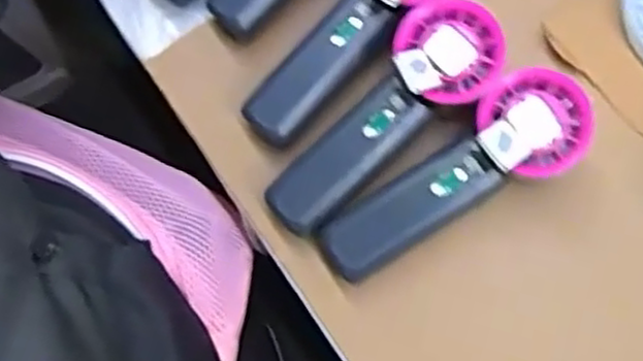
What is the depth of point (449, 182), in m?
0.380
